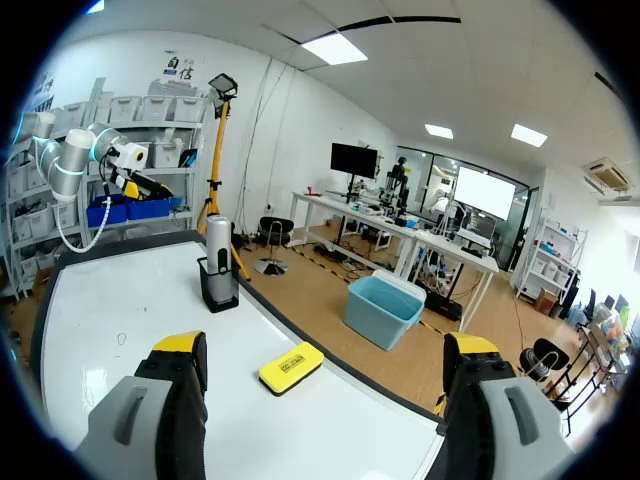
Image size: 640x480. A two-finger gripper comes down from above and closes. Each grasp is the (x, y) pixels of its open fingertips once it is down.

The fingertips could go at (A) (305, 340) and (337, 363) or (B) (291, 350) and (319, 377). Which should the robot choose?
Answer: B

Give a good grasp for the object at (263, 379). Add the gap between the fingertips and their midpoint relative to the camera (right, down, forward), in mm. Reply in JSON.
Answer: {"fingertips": [[275, 357], [312, 385]], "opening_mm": 82, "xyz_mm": [-52, 207, 297]}

